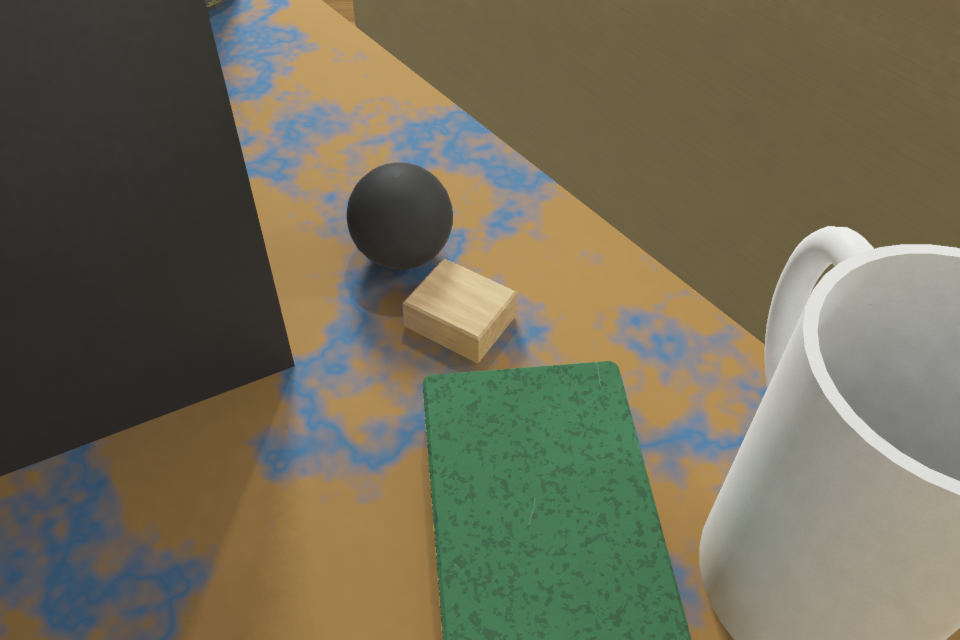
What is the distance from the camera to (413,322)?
30.7 centimetres

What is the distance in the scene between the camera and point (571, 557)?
0.751 feet

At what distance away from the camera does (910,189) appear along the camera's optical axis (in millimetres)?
517

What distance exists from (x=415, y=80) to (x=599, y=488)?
9.63 inches

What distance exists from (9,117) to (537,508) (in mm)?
163

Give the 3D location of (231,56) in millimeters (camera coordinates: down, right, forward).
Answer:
(-130, -123, 424)

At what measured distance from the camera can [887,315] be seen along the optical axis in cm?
21.1

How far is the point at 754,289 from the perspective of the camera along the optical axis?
667mm

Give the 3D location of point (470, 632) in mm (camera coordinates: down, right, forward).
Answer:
(79, -2, 215)

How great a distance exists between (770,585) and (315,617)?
0.406 feet

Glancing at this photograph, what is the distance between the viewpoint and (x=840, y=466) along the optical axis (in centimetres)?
17.1

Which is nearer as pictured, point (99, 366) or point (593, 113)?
point (99, 366)

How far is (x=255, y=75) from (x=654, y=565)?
30.3 cm

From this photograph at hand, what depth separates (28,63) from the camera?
187 millimetres

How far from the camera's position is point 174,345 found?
10.49 inches

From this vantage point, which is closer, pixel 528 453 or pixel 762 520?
pixel 762 520

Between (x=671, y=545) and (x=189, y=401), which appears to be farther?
(x=189, y=401)
